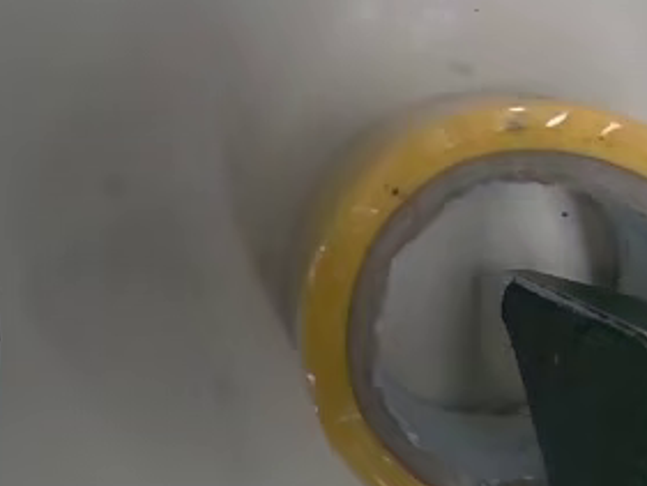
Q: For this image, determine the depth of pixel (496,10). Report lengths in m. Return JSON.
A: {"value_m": 0.102}
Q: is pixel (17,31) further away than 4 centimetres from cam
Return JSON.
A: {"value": true}
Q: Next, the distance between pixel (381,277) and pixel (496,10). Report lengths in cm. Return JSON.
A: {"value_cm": 3.2}
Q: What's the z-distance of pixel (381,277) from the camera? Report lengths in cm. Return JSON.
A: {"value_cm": 9.7}
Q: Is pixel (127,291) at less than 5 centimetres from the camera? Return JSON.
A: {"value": false}
